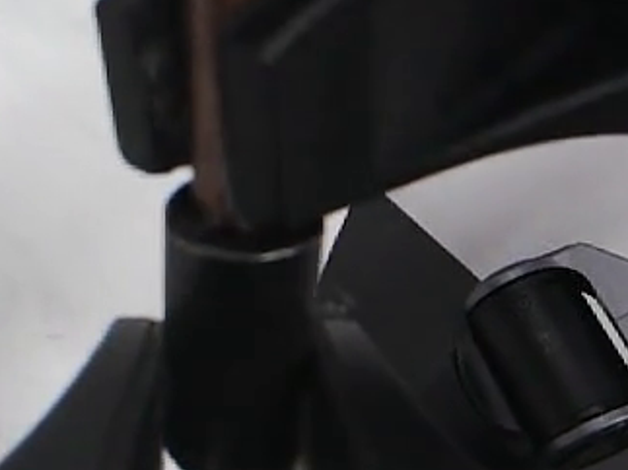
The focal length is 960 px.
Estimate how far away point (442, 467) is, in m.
0.083
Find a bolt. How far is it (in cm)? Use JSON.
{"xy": [220, 20], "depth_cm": 8.6}
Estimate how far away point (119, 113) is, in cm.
9.9
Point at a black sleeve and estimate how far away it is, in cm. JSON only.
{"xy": [234, 358], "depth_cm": 10.5}
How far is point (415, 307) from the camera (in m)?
0.695
